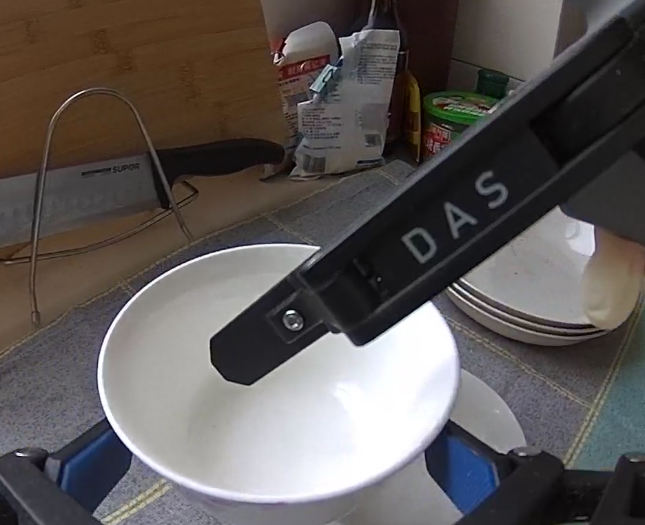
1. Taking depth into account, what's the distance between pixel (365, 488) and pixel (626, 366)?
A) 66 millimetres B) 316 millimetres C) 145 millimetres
B) 316 millimetres
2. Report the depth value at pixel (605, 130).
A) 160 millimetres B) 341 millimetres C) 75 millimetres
C) 75 millimetres
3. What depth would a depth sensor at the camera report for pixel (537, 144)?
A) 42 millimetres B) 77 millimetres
B) 77 millimetres
